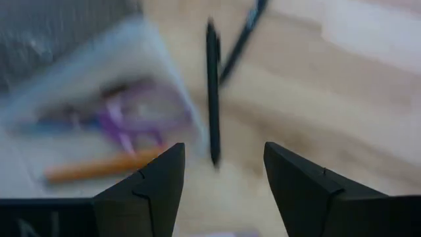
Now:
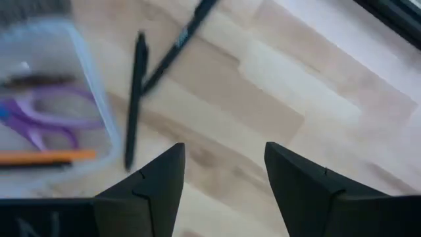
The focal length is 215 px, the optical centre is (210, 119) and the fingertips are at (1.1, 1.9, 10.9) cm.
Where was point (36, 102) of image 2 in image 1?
[123, 107]
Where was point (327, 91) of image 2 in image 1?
out of view
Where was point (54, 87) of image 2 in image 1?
[138, 90]
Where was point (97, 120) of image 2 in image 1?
[184, 115]
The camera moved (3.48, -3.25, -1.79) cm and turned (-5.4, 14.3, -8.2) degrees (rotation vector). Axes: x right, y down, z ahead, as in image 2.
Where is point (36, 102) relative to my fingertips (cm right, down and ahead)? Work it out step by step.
Match in image 1: (123, 107)
Lens distortion: small
With the camera's turn undone = (123, 107) rotated by (5.4, -14.3, 8.2) degrees = (55, 64)
Parallax in y = 64 − 102 = -38 px
Pixels from centre = 64 − 119 = -55 px
Depth = (focal length × move down − pixels from centre × move ahead) ÷ parallax = (215 × (-3.25) − (-55) × (-1.79)) ÷ (-38) = (-698.75 − 98.45) ÷ (-38) = -797.2 ÷ (-38) = 21.0 cm
Right of the camera ≈ -17.3 cm
Down from the camera ≈ -1.7 cm
Offset = (right, down, depth) − fingertips = (-17.3, -1.7, 21.0) − (1.1, 1.9, 10.9) = (-18.4, -3.6, 10.1) cm
Between the fingers? no
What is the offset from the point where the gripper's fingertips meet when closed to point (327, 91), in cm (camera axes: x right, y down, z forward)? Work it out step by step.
Match in image 1: out of view, so can't triangulate
Depth ≈ 24.5 cm
Right of the camera ≈ 13.5 cm
Down from the camera ≈ -3.2 cm
Offset = (right, down, depth) − fingertips = (13.5, -3.2, 24.5) − (1.1, 1.9, 10.9) = (12.4, -5.1, 13.6) cm
Between the fingers? no
